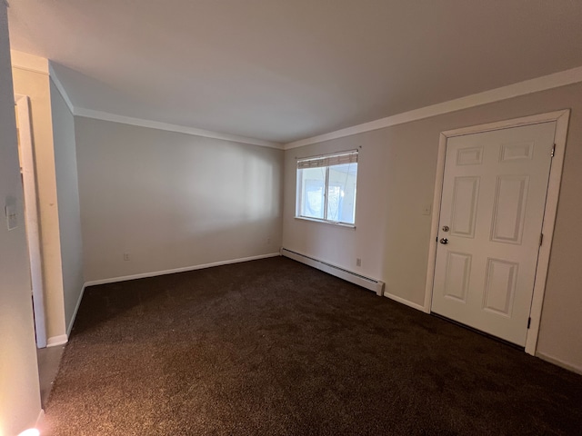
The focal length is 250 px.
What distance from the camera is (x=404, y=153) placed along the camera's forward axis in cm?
306

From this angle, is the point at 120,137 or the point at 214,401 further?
the point at 120,137

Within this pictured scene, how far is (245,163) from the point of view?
4605mm

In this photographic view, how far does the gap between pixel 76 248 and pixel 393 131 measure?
13.4ft

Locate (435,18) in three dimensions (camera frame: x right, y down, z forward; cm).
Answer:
(81, -112, 140)

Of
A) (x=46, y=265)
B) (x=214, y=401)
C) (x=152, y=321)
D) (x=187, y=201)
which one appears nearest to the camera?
(x=214, y=401)

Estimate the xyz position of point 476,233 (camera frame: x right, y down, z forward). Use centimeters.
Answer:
(186, 16, 250)

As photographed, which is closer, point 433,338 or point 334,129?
point 433,338

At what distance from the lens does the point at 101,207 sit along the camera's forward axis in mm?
3383

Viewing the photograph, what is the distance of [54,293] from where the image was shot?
2154 mm

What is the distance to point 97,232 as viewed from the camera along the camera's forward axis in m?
3.39

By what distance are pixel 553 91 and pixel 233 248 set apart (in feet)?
14.6

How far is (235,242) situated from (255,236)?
0.43m

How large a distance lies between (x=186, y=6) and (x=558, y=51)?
240 centimetres

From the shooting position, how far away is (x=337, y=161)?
3990 millimetres

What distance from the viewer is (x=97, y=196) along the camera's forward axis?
335 centimetres

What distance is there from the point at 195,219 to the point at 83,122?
190 cm

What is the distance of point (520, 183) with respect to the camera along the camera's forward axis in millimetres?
2211

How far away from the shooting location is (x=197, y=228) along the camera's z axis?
13.8ft

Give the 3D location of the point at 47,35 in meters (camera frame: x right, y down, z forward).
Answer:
(-1.63, -1.22, 1.67)

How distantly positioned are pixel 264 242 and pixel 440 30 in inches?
164

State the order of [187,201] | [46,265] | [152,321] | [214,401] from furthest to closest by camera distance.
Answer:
[187,201], [152,321], [46,265], [214,401]
